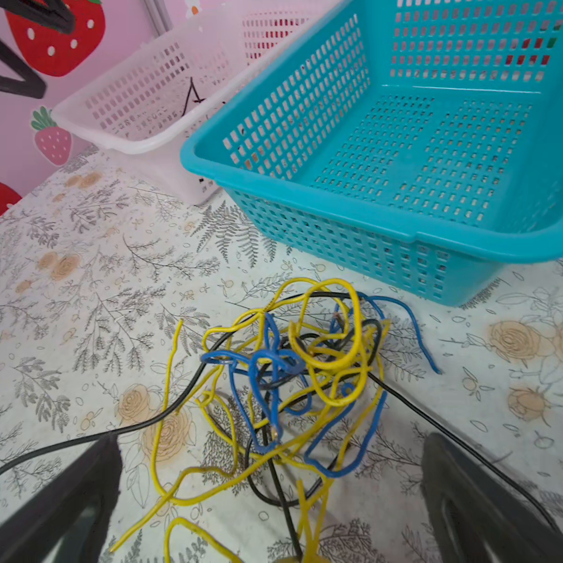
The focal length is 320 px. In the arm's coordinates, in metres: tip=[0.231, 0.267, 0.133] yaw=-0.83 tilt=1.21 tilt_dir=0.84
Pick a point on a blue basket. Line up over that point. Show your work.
Blue basket: at (416, 149)
Going straight down, the gripper lands at: (319, 508)
Gap right in the image ≈ 0.138 m
Gap up in the image ≈ 0.293 m
Image right, in the arm's axes = (cos(yaw), sin(yaw)) = (cos(-0.83), sin(-0.83)) = (0.675, -0.738)
Image up, in the arm's axes = (-sin(yaw), cos(yaw)) = (0.738, 0.675)
Move = gap right * image right + gap up * image up = 0.138 * (0.675, -0.738) + 0.293 * (0.738, 0.675) = (0.309, 0.096) m
Goal = tip + move = (0.231, 0.267) + (0.309, 0.096) = (0.540, 0.363) m
Length of the move = sqrt(0.309^2 + 0.096^2) = 0.324 m
Already lined up (within 0.02 m)? 0.324 >= 0.02, so no
